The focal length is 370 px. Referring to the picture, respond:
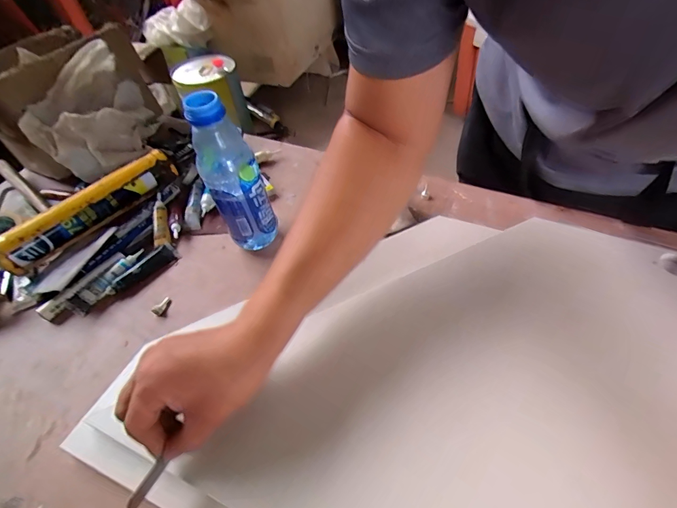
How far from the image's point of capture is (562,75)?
0.259 metres

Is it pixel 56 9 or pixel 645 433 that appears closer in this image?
pixel 645 433

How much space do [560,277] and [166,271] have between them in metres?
0.505

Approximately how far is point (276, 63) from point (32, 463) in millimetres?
1739

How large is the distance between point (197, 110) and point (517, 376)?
1.446 feet

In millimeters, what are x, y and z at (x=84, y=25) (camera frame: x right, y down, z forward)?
(-838, -754, 1325)

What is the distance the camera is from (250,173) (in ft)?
1.444

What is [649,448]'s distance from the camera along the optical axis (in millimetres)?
324

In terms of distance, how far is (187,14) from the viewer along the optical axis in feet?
5.404

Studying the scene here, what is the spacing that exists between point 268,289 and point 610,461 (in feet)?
1.180

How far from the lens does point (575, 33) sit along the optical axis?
8.74 inches

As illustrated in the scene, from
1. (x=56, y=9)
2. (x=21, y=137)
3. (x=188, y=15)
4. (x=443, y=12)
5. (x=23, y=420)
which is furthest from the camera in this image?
(x=188, y=15)

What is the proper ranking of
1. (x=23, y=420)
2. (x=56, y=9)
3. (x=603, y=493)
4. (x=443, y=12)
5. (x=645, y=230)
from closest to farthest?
(x=443, y=12) → (x=603, y=493) → (x=23, y=420) → (x=645, y=230) → (x=56, y=9)

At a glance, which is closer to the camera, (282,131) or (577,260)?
(577,260)

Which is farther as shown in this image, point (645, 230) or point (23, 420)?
point (645, 230)

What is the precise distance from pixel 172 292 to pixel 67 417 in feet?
0.543

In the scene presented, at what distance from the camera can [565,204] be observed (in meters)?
0.516

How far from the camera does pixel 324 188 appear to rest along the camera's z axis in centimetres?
36.4

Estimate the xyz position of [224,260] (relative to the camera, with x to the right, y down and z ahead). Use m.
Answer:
(-0.154, 0.010, 0.519)

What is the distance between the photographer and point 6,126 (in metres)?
0.582

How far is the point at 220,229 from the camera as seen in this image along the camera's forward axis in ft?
1.824

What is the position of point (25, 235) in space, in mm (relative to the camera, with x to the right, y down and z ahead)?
(-388, -21, 492)

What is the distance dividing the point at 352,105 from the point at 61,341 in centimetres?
42.7
